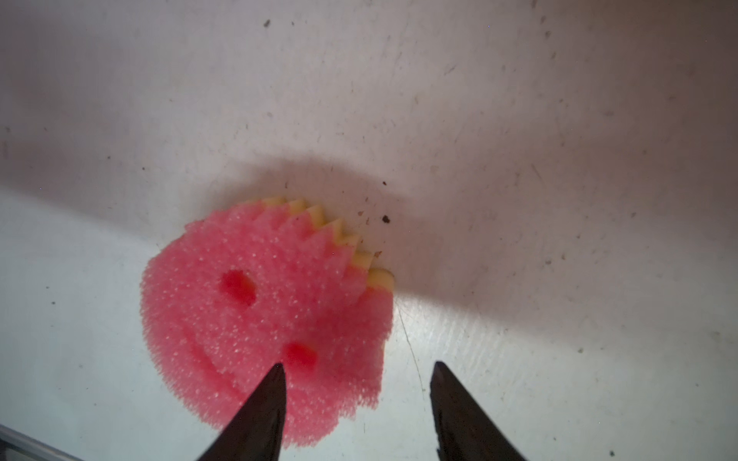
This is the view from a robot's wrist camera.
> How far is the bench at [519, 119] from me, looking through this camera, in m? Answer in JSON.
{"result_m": 0.102}
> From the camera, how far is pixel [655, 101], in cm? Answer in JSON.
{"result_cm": 9.5}
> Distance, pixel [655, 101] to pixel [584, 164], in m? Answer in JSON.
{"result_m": 0.028}
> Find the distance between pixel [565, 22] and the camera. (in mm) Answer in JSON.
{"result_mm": 93}
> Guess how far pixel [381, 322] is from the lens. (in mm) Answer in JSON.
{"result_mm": 96}
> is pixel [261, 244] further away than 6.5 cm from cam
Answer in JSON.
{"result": true}
